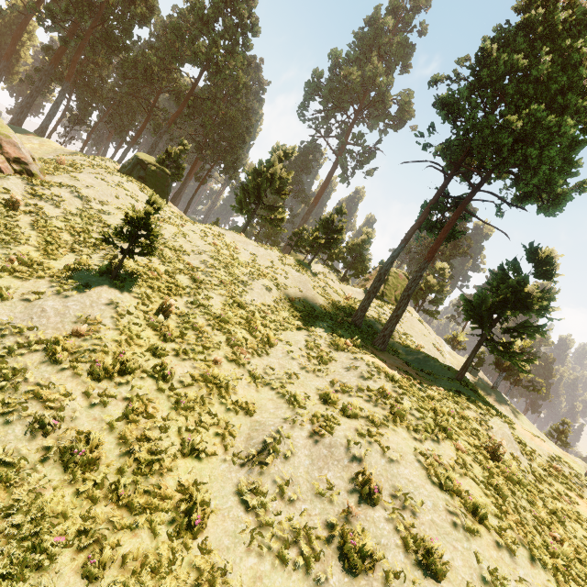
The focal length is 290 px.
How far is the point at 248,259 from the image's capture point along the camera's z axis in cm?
2162

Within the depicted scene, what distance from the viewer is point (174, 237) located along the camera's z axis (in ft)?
60.6

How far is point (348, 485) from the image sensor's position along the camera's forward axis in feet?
23.0

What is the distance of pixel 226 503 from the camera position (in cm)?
618

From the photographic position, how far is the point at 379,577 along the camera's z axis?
5.48 meters

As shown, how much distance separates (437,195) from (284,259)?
11.8 meters

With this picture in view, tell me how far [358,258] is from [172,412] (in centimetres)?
3832

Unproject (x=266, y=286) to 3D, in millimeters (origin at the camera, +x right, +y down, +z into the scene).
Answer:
(-1576, -401, 17094)

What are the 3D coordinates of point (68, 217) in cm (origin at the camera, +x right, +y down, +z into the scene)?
(-1166, -392, 1520)

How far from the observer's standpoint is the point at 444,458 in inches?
334

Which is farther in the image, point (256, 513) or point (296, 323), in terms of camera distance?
point (296, 323)

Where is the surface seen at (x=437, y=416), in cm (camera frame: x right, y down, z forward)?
(485, 414, 985)

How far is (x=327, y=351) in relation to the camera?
13031mm

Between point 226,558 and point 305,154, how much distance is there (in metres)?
70.7

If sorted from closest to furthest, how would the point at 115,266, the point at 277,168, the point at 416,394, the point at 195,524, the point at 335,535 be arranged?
1. the point at 195,524
2. the point at 335,535
3. the point at 416,394
4. the point at 115,266
5. the point at 277,168

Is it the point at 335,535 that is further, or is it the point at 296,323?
the point at 296,323

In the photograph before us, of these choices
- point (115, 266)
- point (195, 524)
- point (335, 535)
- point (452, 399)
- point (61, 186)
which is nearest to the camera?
point (195, 524)

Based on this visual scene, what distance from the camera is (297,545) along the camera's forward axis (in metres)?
5.83

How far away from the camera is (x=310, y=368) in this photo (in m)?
11.6

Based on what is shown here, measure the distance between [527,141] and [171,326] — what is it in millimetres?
19372

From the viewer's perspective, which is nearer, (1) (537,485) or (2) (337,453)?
(2) (337,453)

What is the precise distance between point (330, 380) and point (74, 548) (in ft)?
26.6

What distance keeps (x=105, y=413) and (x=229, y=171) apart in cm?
5281
